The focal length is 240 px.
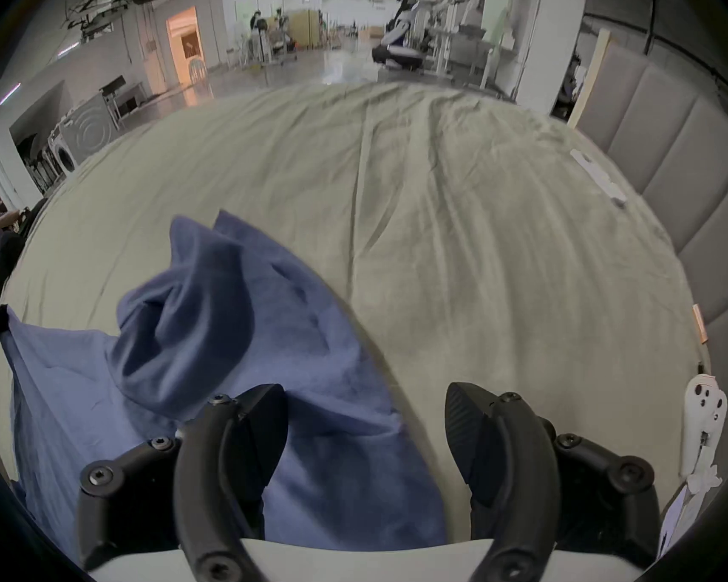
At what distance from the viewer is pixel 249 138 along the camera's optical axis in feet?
0.893

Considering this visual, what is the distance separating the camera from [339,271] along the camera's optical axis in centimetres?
16.2

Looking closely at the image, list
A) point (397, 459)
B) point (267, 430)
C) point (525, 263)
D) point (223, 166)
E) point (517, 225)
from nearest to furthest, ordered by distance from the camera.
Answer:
point (267, 430) → point (397, 459) → point (525, 263) → point (517, 225) → point (223, 166)

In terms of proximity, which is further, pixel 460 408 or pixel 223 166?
pixel 223 166

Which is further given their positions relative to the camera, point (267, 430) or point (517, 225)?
point (517, 225)

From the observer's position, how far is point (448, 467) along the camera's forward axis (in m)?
0.102

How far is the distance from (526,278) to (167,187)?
40.4cm

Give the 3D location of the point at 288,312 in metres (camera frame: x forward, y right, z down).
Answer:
(0.189, -0.061, 0.017)

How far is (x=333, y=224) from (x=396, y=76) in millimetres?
3266

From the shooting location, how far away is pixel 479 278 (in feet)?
0.525

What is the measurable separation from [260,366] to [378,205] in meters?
0.161

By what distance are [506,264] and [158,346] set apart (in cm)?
30.4

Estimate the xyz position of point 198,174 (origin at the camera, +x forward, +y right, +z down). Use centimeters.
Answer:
(23.2, -20.7, -14.3)

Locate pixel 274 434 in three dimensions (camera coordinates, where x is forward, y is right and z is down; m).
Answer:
(0.114, -0.050, 0.081)

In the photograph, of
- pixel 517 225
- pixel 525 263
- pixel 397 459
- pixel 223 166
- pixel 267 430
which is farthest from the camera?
pixel 223 166

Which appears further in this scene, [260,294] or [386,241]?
[260,294]

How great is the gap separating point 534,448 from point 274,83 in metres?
3.729

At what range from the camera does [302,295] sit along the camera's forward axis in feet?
0.616

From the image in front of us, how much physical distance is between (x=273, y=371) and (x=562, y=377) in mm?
207

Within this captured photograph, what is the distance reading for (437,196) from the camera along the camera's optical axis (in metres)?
0.203

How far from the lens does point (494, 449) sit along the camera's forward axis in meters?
0.074

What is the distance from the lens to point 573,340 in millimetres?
134

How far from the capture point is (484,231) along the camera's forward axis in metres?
0.183
